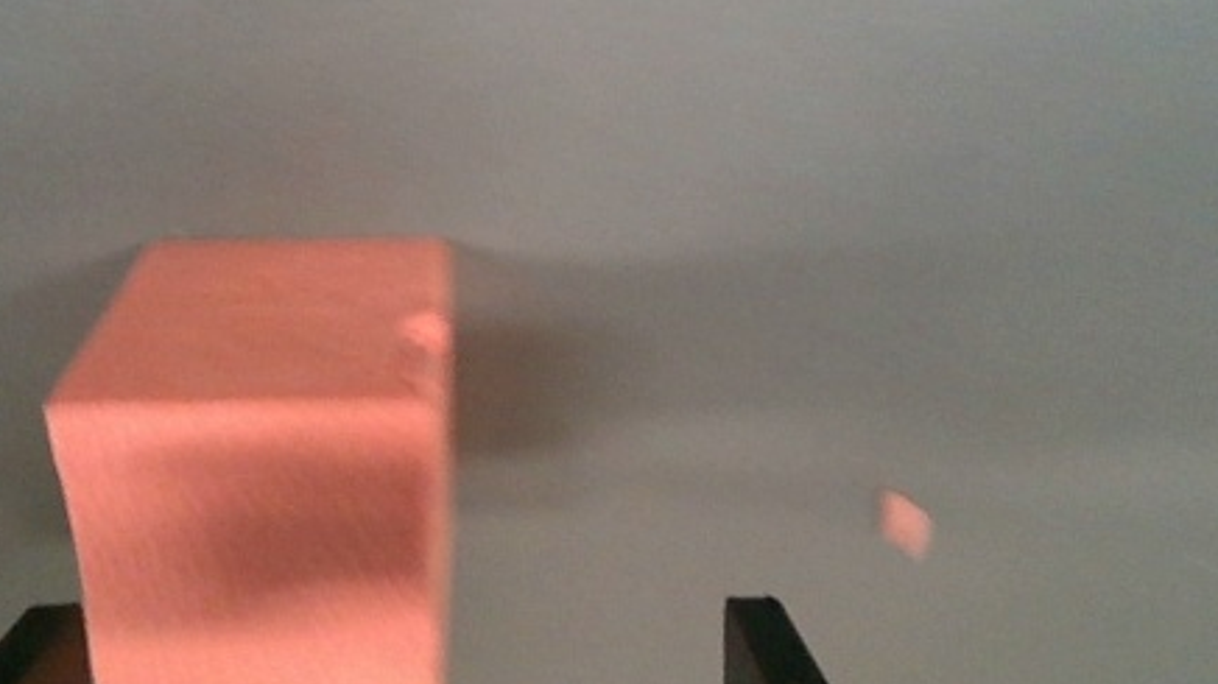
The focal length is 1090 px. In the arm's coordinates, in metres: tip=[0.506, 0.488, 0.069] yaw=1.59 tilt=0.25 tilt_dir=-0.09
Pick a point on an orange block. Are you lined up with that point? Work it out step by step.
Orange block: at (263, 484)
Going straight down, the gripper lands at: (409, 599)
Error right in the picture ≈ -0.022 m
Error up in the picture ≈ 0.020 m
Picture right, in the arm's axes = (cos(yaw), sin(yaw)) = (cos(1.59), sin(1.59)) = (-0.019, 1.000)
Picture up, in the arm's axes = (-sin(yaw), cos(yaw)) = (-1.000, -0.019)
Move = error right · picture right + error up · picture up = -0.022 · (-0.019, 1.000) + 0.020 · (-1.000, -0.019) = (-0.020, -0.022) m
New position = tip + move = (0.506, 0.488) + (-0.020, -0.022) = (0.486, 0.466) m
Distance to move = √((-0.020)² + (-0.022)²) = 0.030 m
Lined up (within 0.02 m)? 0.030 ≥ 0.02, so no
